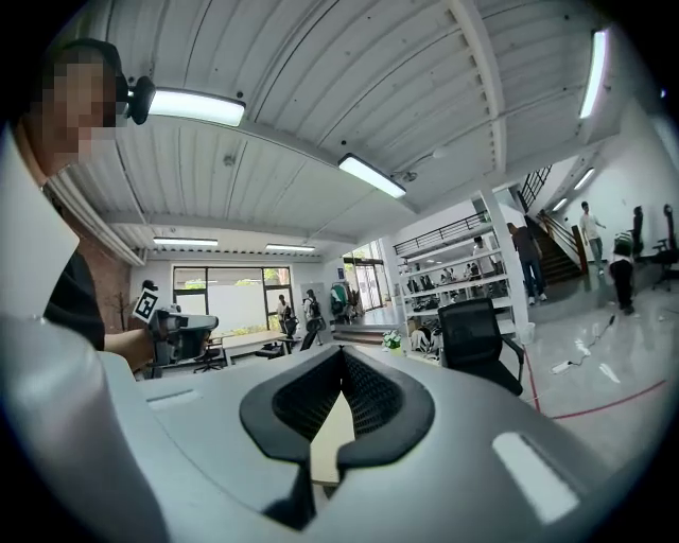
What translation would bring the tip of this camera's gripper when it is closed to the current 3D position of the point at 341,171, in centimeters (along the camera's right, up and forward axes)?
(-0.4, 118.1, 164.8)

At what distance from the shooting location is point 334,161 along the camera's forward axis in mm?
1701

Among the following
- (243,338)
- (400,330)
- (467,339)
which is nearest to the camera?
(467,339)

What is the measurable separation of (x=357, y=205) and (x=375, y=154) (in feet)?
3.890

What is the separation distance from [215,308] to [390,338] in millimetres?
4653

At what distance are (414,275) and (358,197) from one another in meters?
1.853

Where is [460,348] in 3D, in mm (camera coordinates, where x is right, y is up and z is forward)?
(966, -676, 1033)

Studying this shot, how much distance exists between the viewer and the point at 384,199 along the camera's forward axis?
2.885 m

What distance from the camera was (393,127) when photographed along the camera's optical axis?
4.611 feet

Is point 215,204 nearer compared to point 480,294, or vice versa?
point 215,204

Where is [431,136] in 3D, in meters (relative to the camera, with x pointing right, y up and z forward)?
(1.106, 1.600, 1.503)

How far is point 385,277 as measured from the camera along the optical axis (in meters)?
7.154

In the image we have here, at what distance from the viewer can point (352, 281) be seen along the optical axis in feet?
19.665

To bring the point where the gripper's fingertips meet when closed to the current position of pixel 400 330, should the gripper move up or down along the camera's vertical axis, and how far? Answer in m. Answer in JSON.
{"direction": "down", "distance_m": 1.580}

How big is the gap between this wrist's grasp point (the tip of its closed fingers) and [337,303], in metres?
5.693

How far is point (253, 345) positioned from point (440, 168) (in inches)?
157.59

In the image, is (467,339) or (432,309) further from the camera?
(432,309)

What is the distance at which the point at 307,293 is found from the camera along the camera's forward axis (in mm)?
4581

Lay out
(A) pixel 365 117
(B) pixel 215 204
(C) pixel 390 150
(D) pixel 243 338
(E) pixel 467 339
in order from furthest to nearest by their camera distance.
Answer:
1. (D) pixel 243 338
2. (B) pixel 215 204
3. (C) pixel 390 150
4. (A) pixel 365 117
5. (E) pixel 467 339

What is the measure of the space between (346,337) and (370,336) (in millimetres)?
769

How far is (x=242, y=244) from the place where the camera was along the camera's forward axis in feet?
12.091

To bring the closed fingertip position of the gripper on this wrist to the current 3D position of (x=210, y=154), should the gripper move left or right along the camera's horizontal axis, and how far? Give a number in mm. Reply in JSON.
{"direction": "left", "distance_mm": 1420}

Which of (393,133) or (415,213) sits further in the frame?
(415,213)

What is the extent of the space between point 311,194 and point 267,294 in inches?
139.86

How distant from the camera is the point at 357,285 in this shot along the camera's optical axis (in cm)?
605.2

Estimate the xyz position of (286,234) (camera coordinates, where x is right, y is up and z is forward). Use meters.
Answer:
(-1.160, 0.642, 3.237)

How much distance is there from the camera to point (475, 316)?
1064 millimetres
